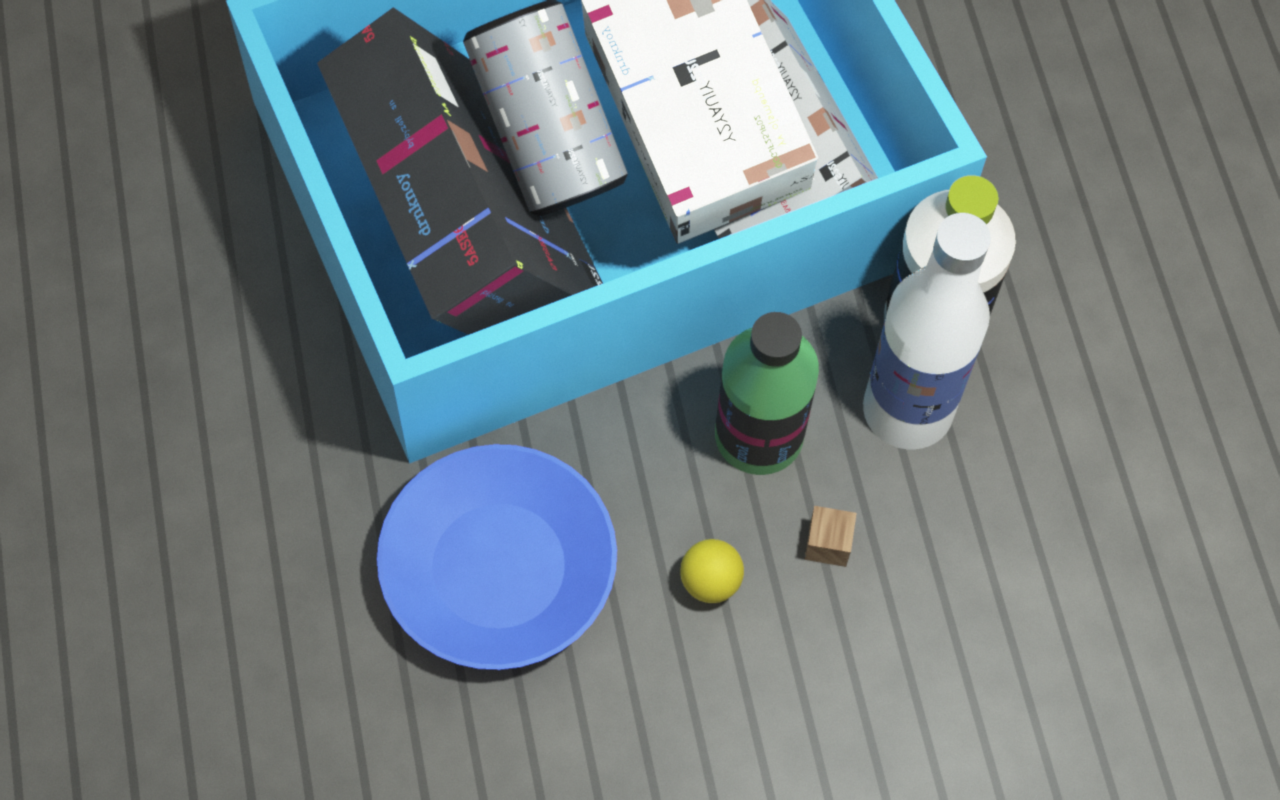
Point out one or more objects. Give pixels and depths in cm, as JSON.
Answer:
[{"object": "box", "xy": [449, 179], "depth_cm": 127.7}, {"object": "plate", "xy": [497, 556], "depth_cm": 133.5}]

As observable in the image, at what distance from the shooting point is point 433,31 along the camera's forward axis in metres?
1.473

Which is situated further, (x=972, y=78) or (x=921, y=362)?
(x=972, y=78)

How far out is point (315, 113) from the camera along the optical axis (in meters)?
1.471

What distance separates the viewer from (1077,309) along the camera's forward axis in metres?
1.421

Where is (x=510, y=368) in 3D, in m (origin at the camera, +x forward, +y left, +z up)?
(1.305, 0.080, 0.020)

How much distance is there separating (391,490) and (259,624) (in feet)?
0.393

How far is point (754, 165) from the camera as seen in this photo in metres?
1.288

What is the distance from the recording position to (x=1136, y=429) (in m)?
1.385

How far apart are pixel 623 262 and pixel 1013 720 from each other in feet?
1.307

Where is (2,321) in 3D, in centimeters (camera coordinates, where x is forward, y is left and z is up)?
(140.2, 42.4, 5.2)

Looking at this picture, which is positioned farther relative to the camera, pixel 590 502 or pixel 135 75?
pixel 135 75

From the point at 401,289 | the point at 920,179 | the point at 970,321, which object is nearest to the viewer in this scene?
the point at 970,321

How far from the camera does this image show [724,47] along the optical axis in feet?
4.273

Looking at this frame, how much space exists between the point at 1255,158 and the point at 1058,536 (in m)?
0.326

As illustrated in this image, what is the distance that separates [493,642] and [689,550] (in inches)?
5.28

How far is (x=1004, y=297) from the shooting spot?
1424 mm

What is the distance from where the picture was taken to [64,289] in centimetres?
141.3
